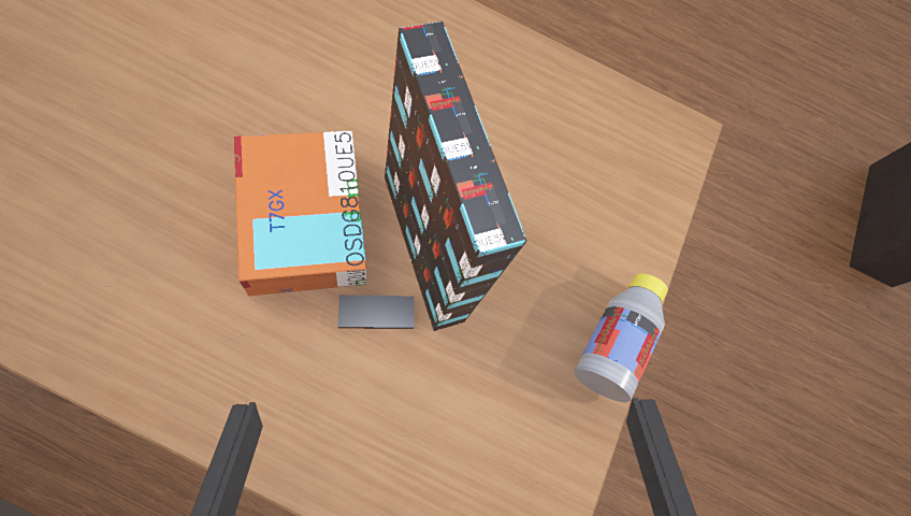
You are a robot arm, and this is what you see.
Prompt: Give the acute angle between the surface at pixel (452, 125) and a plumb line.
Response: 90°.

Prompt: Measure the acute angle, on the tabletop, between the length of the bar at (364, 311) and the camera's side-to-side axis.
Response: 1°.

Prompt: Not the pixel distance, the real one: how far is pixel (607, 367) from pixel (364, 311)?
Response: 198 millimeters.

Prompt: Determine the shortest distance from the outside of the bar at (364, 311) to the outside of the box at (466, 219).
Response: 8 millimeters.

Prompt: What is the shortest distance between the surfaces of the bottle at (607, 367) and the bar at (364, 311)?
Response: 135 millimeters.

